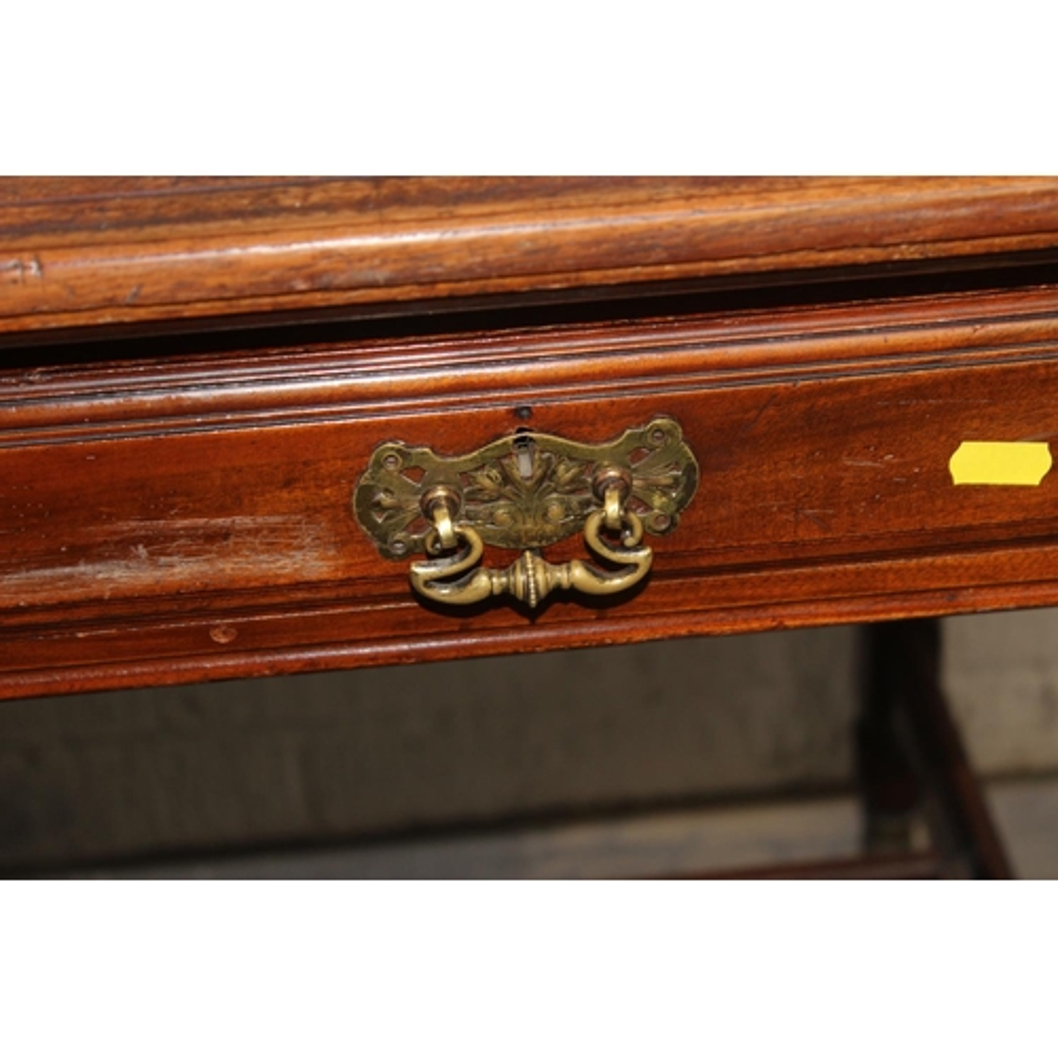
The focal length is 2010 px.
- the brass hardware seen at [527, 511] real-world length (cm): 8.5
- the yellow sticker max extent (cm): 2.6
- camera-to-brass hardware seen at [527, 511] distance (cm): 51.6
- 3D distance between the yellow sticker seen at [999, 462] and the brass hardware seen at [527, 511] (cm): 12.4
